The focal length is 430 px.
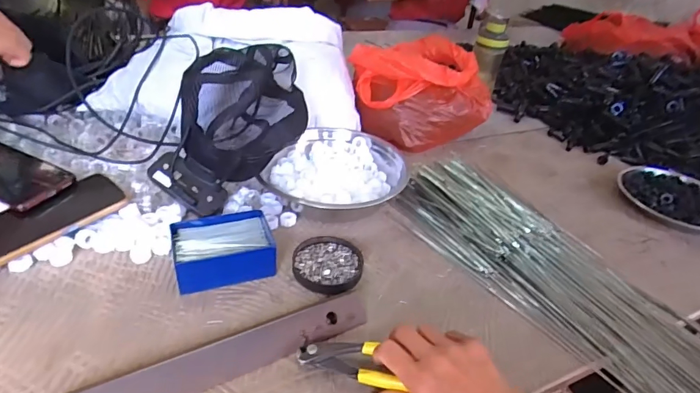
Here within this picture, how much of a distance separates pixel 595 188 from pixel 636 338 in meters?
0.362

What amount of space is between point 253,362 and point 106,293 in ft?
0.629

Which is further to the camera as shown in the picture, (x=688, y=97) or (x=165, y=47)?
(x=688, y=97)

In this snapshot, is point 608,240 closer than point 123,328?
No

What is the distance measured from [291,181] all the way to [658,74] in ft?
3.263

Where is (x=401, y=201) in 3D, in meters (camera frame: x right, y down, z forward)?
(0.079, 0.008, 0.662)

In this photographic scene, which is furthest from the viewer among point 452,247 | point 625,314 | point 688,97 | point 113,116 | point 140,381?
point 688,97

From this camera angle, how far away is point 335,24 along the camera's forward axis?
0.886m

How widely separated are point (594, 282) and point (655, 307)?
0.258 feet

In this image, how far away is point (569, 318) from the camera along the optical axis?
0.495 m

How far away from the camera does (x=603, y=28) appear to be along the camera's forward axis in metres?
1.277

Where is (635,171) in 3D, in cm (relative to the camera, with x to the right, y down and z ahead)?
(51.3, -4.6, 77.6)

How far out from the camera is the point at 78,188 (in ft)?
1.842

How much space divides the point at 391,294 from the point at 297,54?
1.503 feet

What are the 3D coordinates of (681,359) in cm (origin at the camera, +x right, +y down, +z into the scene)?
(34.6, 17.0, 45.1)

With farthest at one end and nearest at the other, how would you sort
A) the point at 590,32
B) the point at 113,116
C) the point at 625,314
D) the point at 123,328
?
the point at 590,32
the point at 113,116
the point at 625,314
the point at 123,328

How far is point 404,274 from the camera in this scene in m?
0.538

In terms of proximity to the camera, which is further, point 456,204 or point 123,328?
point 456,204

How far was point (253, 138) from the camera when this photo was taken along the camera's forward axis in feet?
1.771

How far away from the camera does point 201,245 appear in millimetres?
501

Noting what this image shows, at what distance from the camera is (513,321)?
1.628 feet

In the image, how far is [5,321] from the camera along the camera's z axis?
429 mm

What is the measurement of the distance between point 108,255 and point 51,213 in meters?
0.095
